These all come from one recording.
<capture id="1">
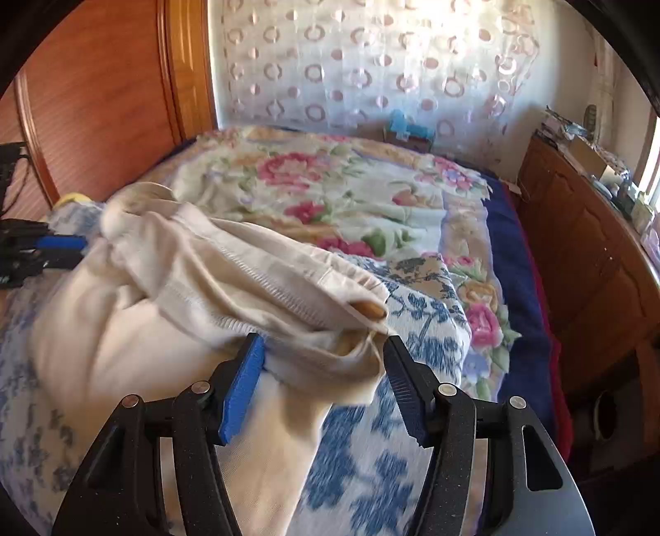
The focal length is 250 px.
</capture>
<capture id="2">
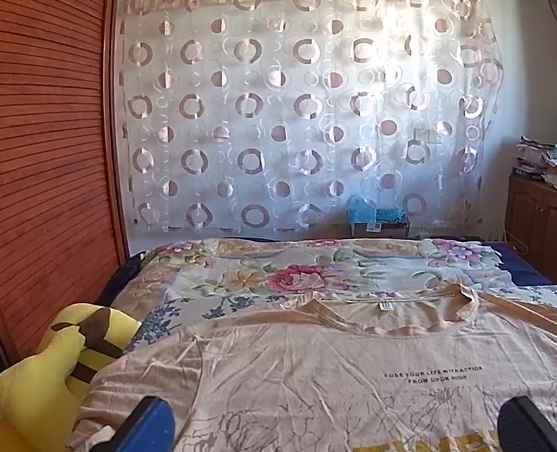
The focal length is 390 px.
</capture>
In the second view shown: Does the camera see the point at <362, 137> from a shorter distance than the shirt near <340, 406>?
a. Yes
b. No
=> b. No
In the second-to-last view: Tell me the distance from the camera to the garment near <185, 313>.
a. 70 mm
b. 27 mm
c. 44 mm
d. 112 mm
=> d. 112 mm
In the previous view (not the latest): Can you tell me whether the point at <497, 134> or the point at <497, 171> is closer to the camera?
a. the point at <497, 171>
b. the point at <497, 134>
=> b. the point at <497, 134>
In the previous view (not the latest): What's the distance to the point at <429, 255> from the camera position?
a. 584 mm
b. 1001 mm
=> a. 584 mm
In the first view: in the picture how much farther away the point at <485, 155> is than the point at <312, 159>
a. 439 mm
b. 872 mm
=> a. 439 mm
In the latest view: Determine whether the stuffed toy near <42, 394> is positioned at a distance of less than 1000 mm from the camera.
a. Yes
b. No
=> a. Yes
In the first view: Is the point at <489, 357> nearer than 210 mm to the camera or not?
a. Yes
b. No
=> b. No
